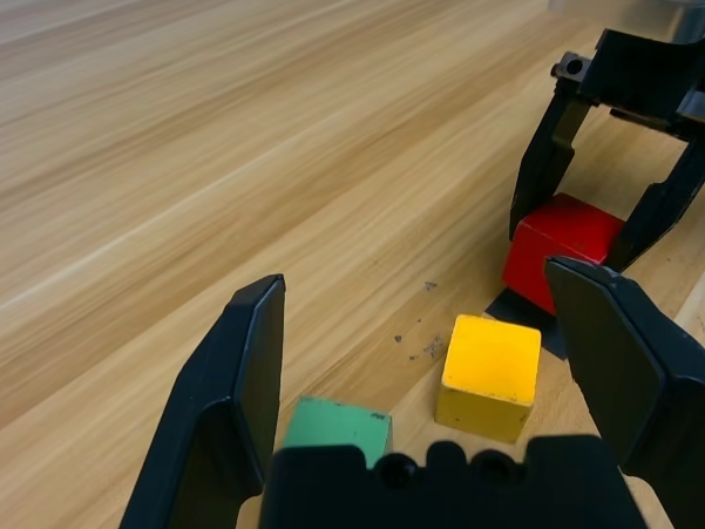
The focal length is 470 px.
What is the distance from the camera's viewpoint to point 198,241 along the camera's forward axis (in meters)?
0.306

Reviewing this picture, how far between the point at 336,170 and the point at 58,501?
24.9 cm

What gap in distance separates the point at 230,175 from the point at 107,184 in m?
0.096

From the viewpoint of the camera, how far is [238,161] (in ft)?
1.169

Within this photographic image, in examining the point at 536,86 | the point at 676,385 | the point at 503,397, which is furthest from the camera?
the point at 536,86

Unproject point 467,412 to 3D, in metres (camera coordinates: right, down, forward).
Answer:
(0.048, 0.062, 0.192)

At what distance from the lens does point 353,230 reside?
0.297 metres

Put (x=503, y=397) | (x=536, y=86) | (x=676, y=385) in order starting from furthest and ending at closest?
(x=536, y=86) → (x=503, y=397) → (x=676, y=385)

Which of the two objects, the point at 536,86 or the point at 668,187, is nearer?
the point at 668,187

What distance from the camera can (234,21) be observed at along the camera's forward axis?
517 millimetres

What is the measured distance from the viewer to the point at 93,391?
0.786 feet

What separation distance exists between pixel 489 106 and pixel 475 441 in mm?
280

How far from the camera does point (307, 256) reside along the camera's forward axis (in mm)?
287

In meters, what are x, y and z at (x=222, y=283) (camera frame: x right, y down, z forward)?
(-0.078, 0.011, 0.280)

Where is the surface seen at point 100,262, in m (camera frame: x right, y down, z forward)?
(-0.164, -0.002, 0.301)

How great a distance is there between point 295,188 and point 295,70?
0.173 meters

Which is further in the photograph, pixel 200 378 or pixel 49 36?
pixel 49 36

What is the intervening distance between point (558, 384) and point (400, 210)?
144mm

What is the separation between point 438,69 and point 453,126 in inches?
3.66

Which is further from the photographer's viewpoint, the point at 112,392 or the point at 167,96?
the point at 167,96

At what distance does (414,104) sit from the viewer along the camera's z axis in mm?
389

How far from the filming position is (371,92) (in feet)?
1.336

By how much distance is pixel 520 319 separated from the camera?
0.244 meters
